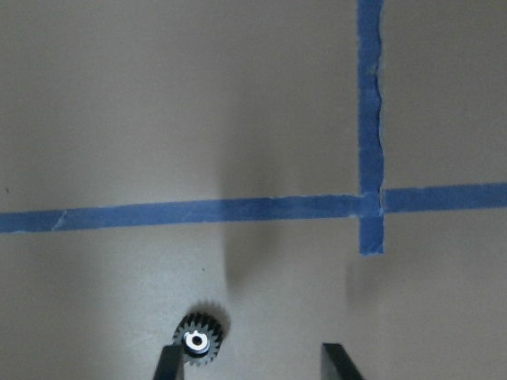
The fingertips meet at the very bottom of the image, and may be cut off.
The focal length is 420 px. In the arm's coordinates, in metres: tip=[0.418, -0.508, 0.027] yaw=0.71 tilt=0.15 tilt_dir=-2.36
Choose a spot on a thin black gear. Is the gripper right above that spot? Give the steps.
Thin black gear: at (203, 323)
Spot straight below the gripper: (257, 333)
Offset right in the image ≈ -0.024 m
Offset up in the image ≈ 0.005 m
Image right, in the arm's axes = (cos(yaw), sin(yaw)) = (cos(0.71), sin(0.71)) = (0.758, 0.652)
Image up, in the arm's axes = (-sin(yaw), cos(yaw)) = (-0.652, 0.758)
Move = offset right × image right + offset up × image up = -0.024 × (0.758, 0.652) + 0.005 × (-0.652, 0.758) = (-0.021, -0.012) m
Target = tip + move = (0.418, -0.508) + (-0.021, -0.012) = (0.397, -0.520) m
Distance to move = √((-0.021)² + (-0.012)²) = 0.024 m
Lined up (within 0.02 m)? 0.024 ≥ 0.02, so no
